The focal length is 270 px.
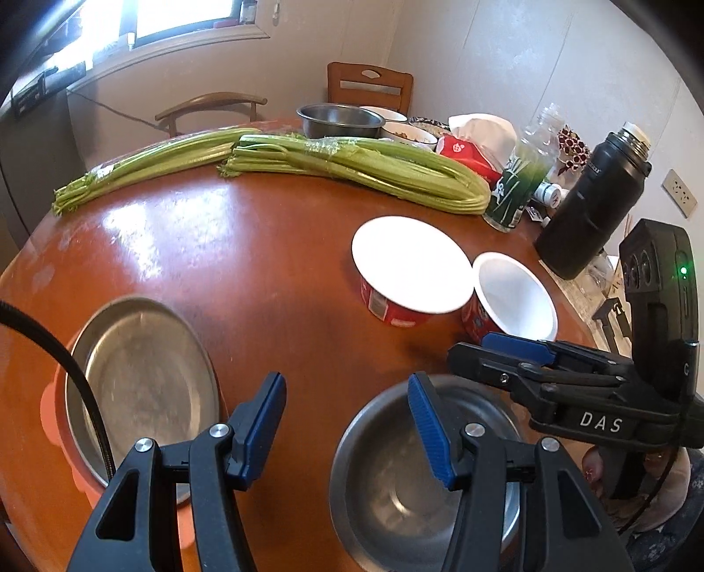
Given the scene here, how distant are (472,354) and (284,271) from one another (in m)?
0.19

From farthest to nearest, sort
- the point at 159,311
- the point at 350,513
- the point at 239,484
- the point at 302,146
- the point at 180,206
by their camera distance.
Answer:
the point at 302,146, the point at 180,206, the point at 159,311, the point at 350,513, the point at 239,484

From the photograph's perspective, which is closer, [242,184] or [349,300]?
[349,300]

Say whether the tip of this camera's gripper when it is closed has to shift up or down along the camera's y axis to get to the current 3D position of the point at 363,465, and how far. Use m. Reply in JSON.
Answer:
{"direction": "down", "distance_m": 0.069}

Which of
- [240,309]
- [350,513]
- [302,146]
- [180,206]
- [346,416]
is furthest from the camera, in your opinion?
[302,146]

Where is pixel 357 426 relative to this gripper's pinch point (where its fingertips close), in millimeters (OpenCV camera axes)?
(4, 33, 12)

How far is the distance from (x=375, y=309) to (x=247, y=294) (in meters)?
0.12

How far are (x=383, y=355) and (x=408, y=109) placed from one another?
4.237ft

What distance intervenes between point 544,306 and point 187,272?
14.36 inches

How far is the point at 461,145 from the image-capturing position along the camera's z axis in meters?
0.37

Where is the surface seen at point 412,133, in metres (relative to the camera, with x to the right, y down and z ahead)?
(0.130, -0.358, 0.462)

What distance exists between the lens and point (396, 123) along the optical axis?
44.9 cm

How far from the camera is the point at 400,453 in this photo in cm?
17.3

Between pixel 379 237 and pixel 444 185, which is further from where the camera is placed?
pixel 444 185

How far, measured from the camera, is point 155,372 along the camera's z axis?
14.5cm

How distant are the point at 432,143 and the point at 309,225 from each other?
29.6cm

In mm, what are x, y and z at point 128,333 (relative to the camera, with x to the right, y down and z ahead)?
(-160, 19, 146)

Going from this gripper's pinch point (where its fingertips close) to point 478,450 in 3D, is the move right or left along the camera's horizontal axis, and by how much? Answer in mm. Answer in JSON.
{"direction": "right", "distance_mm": 38}

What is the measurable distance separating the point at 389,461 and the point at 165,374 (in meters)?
0.17

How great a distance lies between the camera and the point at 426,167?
1.124 feet

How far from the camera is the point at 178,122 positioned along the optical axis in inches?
31.38

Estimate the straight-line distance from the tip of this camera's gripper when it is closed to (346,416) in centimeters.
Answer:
7.4

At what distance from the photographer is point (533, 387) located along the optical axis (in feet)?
0.31

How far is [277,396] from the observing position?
103 millimetres

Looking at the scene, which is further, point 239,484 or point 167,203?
point 167,203

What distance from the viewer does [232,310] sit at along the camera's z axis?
22.1 cm

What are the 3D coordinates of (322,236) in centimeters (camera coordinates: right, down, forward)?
(-3.0, -7.8, 29.1)
